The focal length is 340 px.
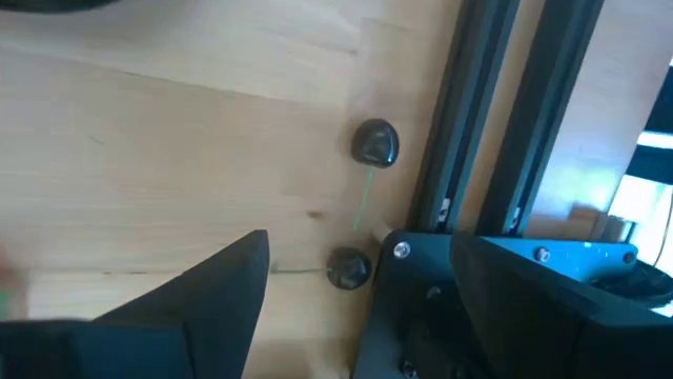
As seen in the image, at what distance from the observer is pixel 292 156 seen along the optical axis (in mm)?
176

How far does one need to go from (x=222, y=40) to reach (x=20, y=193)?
0.355ft

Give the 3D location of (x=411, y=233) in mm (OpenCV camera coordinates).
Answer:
(41, 24, 186)

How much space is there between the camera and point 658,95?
24.7cm

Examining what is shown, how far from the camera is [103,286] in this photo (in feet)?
0.543

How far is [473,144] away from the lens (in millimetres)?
187

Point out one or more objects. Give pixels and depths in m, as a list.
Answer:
- black frame rail [481,114]: 0.183 m

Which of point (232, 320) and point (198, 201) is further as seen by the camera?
point (198, 201)

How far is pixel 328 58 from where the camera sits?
0.551 feet

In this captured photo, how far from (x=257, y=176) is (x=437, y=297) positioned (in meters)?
0.120

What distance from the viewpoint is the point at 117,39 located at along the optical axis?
140 mm

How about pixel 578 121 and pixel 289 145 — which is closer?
pixel 289 145

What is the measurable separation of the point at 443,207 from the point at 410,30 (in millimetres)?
98

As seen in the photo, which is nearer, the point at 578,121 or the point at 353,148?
the point at 353,148

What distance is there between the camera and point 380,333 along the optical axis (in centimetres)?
20.4

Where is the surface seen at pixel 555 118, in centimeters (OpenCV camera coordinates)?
(12.9, -4.2, 20.0)

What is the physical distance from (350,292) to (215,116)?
0.422 feet

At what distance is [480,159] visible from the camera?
0.215 meters
